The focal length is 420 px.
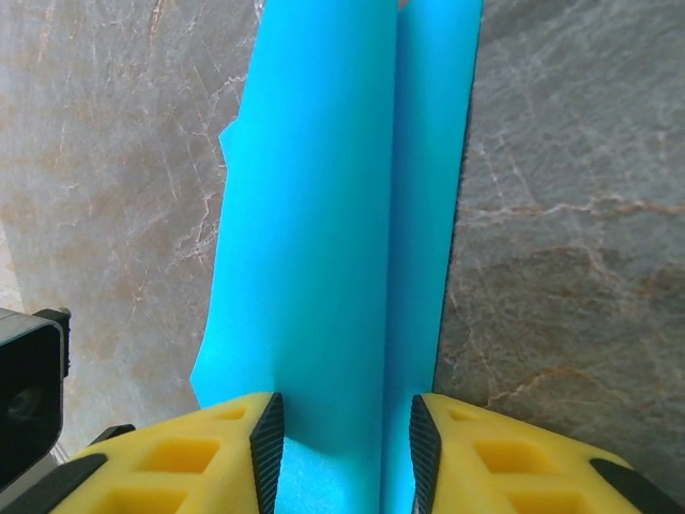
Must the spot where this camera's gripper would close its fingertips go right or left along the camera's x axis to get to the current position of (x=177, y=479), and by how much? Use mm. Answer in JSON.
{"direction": "left", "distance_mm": 24}

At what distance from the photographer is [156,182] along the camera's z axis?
0.169 m

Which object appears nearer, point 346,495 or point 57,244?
point 346,495

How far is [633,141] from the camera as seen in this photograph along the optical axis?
57 millimetres

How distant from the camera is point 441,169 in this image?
0.253 feet

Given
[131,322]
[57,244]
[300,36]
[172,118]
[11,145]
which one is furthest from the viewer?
[11,145]

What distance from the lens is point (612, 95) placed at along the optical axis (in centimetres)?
5.8

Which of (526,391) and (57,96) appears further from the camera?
(57,96)

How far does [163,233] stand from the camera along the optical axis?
0.576ft

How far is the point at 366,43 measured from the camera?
0.255 feet

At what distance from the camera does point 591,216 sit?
0.063m

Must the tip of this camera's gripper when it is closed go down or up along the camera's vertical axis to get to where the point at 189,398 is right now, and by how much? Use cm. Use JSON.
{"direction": "down", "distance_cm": 3.2}

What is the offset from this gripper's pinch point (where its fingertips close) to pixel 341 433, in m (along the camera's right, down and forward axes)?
(-0.002, 0.006, 0.003)

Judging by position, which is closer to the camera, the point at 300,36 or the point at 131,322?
the point at 300,36

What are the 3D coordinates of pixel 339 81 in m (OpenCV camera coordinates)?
(-0.001, -0.034, 0.082)

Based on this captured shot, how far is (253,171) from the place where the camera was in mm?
103

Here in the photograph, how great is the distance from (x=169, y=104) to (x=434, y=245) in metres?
0.117

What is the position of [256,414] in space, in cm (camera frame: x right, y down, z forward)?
(-1.7, 3.0, 7.8)

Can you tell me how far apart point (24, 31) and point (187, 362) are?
0.820 ft

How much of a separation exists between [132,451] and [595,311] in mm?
76

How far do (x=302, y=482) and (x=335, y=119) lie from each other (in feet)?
0.292

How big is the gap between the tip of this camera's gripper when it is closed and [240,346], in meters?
0.035

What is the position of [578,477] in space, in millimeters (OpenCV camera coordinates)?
(33, 32, 59)

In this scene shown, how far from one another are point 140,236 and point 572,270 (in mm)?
184

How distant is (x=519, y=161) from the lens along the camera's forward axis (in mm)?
69

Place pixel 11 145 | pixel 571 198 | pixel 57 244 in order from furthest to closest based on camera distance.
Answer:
pixel 11 145 → pixel 57 244 → pixel 571 198
